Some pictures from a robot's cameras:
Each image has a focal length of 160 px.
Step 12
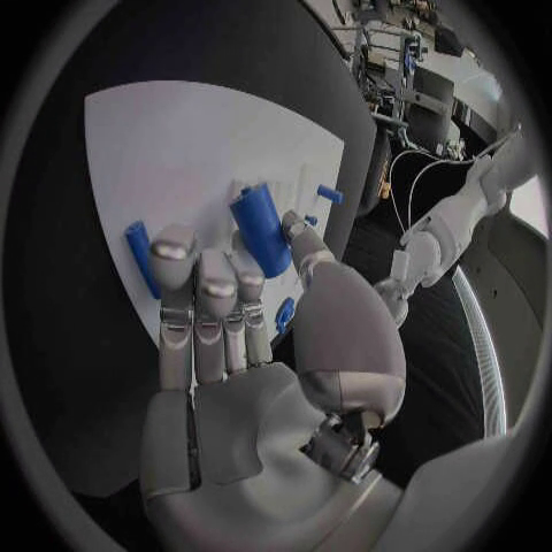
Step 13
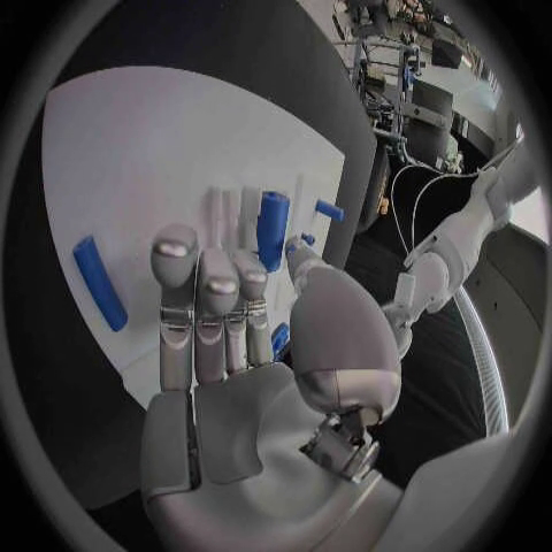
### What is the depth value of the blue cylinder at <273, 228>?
That's 134 millimetres.

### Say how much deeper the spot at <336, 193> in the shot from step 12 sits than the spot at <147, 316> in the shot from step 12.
Estimated 105 millimetres.

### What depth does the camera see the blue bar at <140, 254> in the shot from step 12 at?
I'd estimate 81 millimetres.

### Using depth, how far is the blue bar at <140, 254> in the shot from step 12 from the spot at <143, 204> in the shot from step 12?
Best guess: 30 millimetres.

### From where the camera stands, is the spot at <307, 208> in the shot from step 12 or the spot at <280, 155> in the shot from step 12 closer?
The closer one is the spot at <280, 155> in the shot from step 12.

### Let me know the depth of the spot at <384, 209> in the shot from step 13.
That's 1696 millimetres.

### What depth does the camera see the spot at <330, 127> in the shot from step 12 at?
It's about 210 millimetres away.

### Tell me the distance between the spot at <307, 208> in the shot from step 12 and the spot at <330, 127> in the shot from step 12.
Estimated: 130 millimetres.

